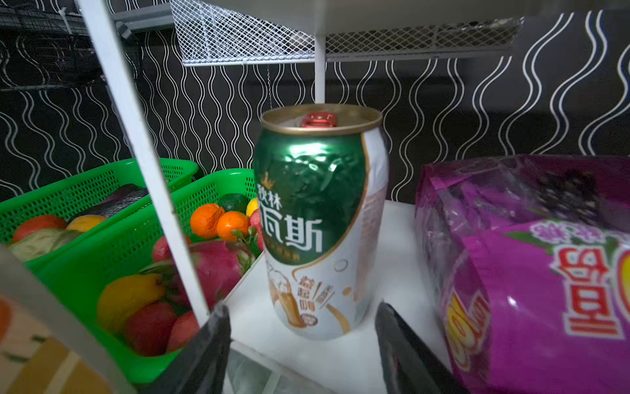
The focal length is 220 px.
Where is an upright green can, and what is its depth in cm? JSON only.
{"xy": [316, 217], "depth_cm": 8.9}
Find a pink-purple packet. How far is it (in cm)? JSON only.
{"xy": [528, 272], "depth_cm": 8.3}
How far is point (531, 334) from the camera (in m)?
0.076
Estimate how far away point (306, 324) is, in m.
0.123
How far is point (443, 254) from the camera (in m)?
0.130
